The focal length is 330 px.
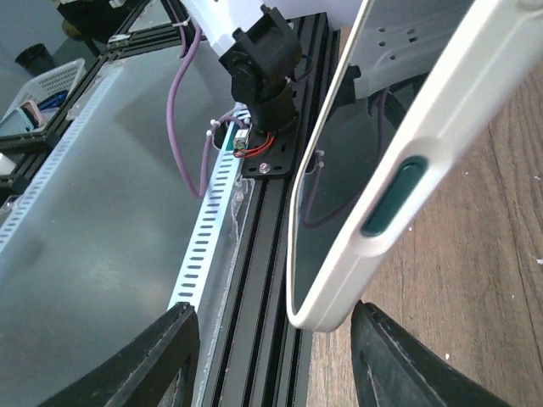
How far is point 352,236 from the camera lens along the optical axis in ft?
0.218

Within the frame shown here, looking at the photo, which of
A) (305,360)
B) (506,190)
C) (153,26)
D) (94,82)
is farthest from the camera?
(153,26)

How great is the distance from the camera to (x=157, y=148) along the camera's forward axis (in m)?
0.546

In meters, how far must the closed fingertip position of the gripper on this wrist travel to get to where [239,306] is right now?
0.271

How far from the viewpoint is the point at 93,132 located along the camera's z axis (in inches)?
25.06

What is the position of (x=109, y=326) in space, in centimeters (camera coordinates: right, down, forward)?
(-18.6, 14.2, 38.1)

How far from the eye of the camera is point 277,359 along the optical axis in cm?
31.2

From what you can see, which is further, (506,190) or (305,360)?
(506,190)

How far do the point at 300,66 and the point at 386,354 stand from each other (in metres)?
0.549

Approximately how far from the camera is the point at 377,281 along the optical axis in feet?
1.056

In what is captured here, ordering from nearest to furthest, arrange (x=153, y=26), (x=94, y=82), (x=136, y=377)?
(x=136, y=377), (x=94, y=82), (x=153, y=26)

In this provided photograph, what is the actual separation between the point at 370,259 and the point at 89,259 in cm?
47.1

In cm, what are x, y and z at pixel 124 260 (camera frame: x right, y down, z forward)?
(-19.0, 7.5, 43.0)

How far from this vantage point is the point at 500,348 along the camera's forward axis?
263 millimetres

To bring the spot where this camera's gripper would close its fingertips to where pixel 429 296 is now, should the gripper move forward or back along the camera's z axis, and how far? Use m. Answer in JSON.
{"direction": "forward", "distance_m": 0.205}

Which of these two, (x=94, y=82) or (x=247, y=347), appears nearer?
(x=247, y=347)

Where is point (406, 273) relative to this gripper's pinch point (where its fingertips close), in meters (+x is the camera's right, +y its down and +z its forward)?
(0.131, 0.033, 0.223)

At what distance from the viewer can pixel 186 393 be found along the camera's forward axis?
90 mm

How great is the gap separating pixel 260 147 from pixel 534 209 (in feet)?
1.033

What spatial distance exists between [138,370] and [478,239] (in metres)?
0.340

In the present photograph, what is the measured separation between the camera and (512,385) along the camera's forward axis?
9.80 inches

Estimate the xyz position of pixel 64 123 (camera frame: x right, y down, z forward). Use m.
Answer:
(-0.437, -0.170, 0.697)

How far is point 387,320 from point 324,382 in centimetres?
24.5

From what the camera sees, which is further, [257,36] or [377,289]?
[257,36]

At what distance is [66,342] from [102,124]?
1.382ft

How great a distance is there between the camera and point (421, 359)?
0.206 ft

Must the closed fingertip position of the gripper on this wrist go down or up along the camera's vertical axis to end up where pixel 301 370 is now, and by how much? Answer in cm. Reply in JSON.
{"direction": "down", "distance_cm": 11.7}
